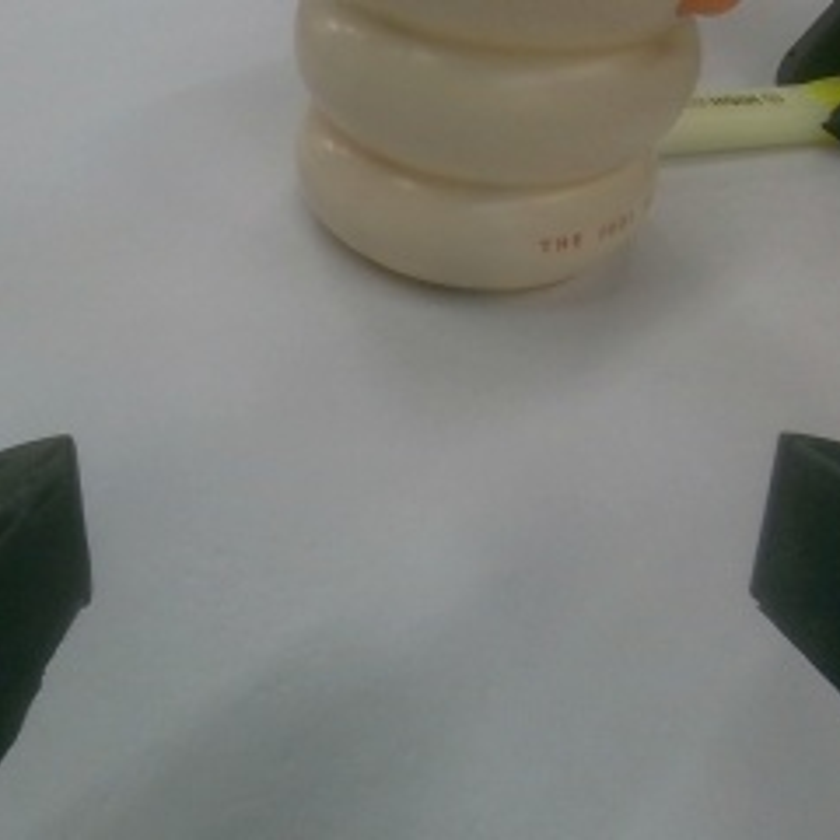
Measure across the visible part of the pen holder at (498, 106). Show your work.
Real size ≈ 9.0 cm
Edge pixels: (299, 145), (652, 145)
Apparent size = 652 − 299 = 353 px
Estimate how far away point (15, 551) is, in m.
0.076
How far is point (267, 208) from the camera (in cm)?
23.1
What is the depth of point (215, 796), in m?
0.124
